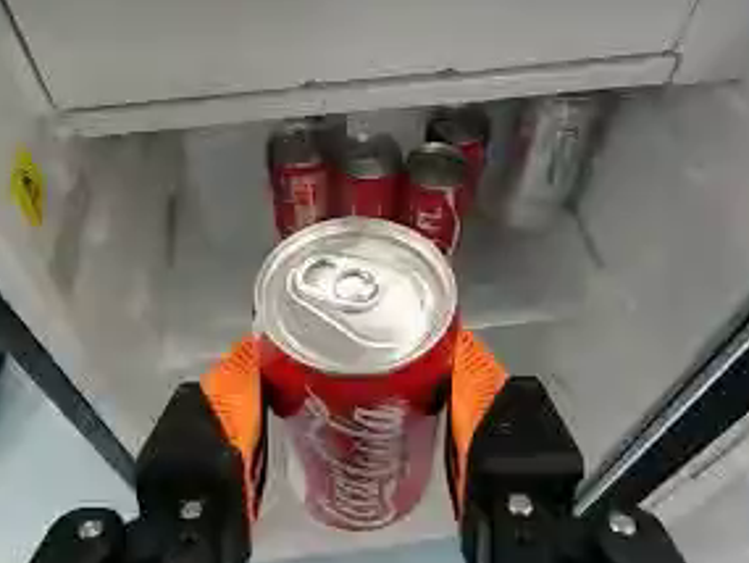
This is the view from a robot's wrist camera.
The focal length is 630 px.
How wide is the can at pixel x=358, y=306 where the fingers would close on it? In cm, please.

4.8

